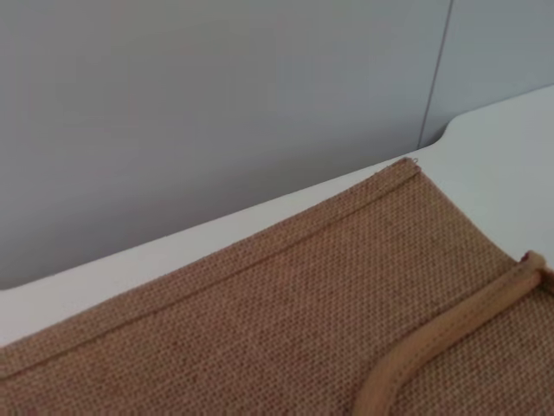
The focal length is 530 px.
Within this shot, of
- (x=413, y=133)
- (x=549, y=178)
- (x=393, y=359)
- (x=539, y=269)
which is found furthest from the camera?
(x=413, y=133)

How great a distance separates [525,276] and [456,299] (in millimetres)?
35

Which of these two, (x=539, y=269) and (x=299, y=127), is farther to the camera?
(x=299, y=127)

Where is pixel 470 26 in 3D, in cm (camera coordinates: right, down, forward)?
(14.4, -13.3, 38.4)

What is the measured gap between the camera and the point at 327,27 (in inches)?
12.51

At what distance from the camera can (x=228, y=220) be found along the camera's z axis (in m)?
0.31

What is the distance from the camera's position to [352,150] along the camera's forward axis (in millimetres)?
390

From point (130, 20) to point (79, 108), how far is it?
1.99 inches

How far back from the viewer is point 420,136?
0.42m

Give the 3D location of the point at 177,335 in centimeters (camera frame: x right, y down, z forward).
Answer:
(-4.1, 5.4, 22.8)

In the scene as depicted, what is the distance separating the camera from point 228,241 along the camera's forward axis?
0.977 feet

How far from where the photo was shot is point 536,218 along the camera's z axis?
0.32 meters

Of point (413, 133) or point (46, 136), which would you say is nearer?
point (46, 136)

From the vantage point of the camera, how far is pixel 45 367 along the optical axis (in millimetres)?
215

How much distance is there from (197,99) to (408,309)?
0.16m

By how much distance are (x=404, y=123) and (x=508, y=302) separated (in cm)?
19.3

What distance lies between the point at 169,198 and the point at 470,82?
25.8cm

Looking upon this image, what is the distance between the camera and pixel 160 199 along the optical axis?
0.32 m

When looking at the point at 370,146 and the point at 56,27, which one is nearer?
the point at 56,27

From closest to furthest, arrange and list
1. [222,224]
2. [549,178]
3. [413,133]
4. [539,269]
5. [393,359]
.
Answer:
[393,359] → [539,269] → [222,224] → [549,178] → [413,133]

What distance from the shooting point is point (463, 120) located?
424 mm

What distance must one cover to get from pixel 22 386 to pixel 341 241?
15.6cm

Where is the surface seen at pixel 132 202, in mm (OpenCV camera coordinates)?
(-83, -5, 314)
